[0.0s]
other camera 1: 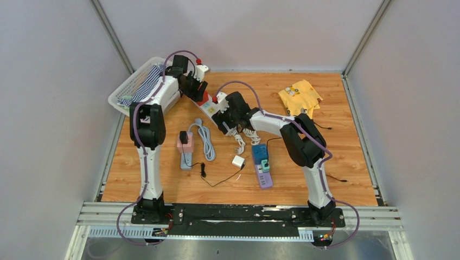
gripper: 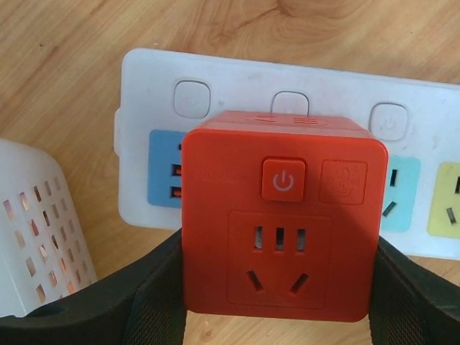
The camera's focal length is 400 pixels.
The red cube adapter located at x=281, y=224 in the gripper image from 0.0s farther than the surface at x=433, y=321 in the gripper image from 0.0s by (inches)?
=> 2.0 inches
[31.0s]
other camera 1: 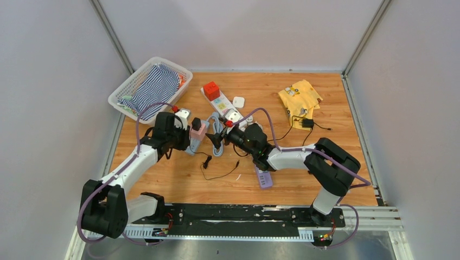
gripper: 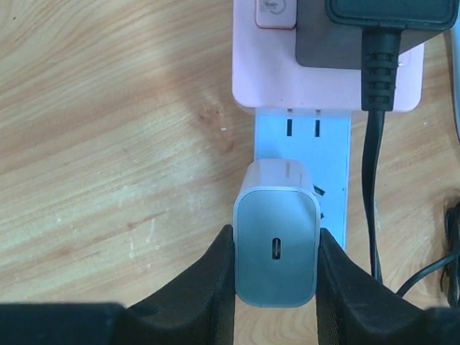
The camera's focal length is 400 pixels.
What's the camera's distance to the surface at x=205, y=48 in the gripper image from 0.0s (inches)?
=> 7.8 inches
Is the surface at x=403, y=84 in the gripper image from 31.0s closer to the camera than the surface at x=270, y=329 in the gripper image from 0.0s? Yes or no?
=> yes
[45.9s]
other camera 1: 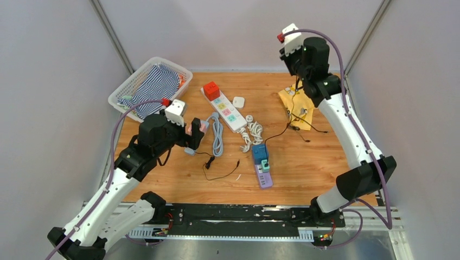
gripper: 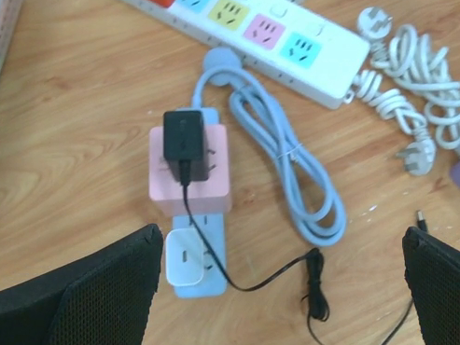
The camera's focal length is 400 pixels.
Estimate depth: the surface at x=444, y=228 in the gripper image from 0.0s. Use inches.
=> 6.7 inches
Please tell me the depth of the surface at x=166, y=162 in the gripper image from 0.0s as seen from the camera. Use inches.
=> 7.1 inches
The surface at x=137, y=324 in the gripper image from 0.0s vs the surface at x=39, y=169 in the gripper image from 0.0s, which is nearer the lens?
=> the surface at x=137, y=324 in the gripper image from 0.0s
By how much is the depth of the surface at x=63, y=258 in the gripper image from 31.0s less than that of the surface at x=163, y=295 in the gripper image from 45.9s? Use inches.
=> 5.7 inches
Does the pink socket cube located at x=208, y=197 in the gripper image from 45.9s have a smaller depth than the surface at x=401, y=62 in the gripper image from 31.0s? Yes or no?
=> no
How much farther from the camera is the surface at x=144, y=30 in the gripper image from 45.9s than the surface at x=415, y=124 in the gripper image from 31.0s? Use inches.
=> 9.8 inches
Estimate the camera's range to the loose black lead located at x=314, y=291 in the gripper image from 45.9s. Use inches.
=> 13.7 inches
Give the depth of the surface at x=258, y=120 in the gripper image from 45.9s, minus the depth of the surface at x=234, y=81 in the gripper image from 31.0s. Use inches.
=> 11.2 inches
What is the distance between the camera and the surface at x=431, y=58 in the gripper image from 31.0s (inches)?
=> 7.8 inches
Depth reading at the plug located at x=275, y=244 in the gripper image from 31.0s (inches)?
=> 5.0 inches
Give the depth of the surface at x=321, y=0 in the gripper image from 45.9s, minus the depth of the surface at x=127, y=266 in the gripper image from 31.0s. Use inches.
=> 9.4 inches
